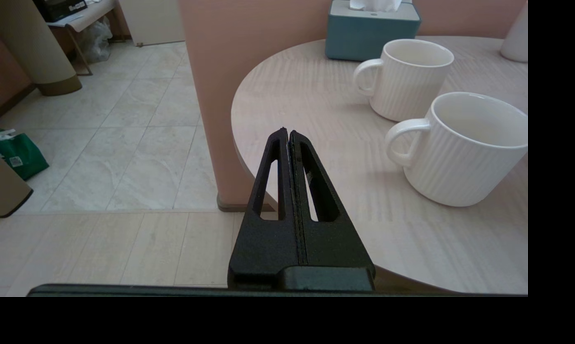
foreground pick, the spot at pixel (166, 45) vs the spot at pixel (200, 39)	the spot at pixel (200, 39)
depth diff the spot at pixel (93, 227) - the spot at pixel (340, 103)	69 centimeters
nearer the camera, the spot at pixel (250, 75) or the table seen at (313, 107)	the table seen at (313, 107)
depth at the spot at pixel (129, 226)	113 centimeters
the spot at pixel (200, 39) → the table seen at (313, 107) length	39 centimeters
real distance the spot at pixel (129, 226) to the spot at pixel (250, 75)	92 centimeters
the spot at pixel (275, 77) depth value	52 centimeters
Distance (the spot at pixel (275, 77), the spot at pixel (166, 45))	225 centimeters
